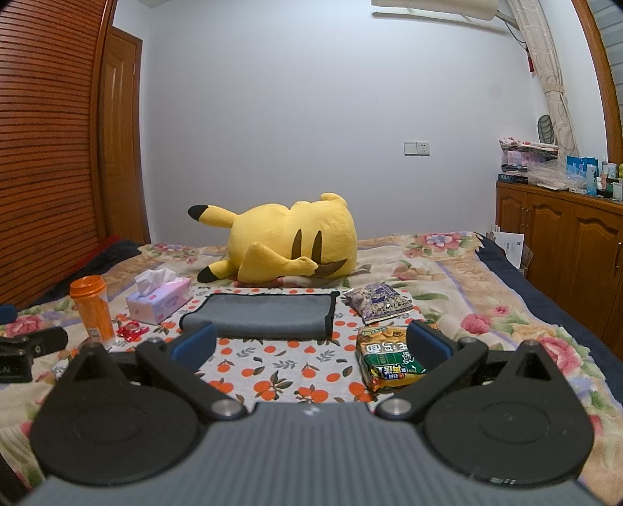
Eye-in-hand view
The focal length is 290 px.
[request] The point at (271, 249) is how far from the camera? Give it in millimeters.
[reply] ~804 millimeters
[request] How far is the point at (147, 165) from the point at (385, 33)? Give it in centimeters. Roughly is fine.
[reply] ~201 centimeters
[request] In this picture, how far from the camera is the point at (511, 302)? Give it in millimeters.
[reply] ~589 millimeters
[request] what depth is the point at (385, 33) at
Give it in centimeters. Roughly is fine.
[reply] ~149 centimeters
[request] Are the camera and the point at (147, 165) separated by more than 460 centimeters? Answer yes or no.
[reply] No
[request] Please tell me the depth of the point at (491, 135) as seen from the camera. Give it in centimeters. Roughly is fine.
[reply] ~160 centimeters
